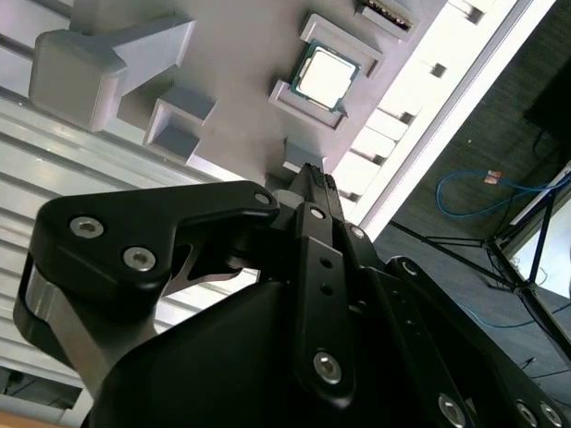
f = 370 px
Camera-to-pixel 291,107 range? 26.4 centimetres
whether pixel 204,148 is farther from the viewer than pixel 164,340 Yes
How far back from the lens is pixel 502,259? 116.2 centimetres
Report the depth value at pixel 556,91. 107.2 centimetres
Need depth of pixel 181,42 from the camera. 24.5 centimetres
